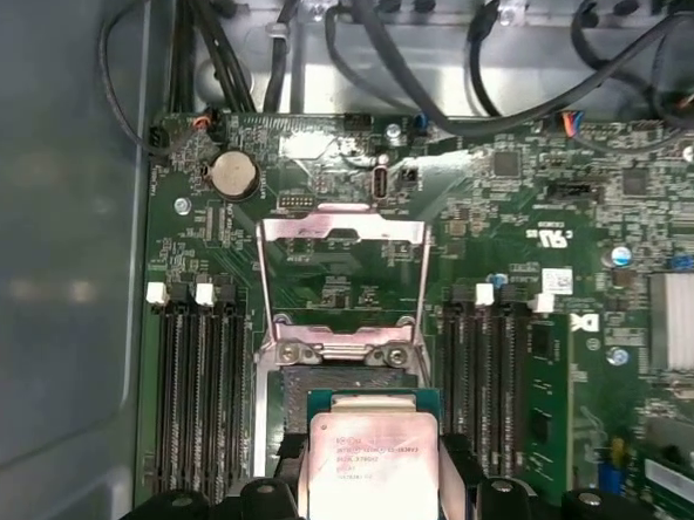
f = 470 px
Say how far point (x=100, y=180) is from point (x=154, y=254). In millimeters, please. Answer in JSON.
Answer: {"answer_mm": 43}
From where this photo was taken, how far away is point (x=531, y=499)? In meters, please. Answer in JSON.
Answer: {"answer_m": 0.105}
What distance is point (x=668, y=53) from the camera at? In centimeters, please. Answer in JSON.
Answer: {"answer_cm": 21.1}
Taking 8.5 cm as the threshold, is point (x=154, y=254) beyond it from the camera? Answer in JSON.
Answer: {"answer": true}
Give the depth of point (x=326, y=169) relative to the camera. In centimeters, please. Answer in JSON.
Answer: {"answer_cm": 21.2}
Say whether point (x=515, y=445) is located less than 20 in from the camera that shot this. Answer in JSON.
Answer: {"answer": true}
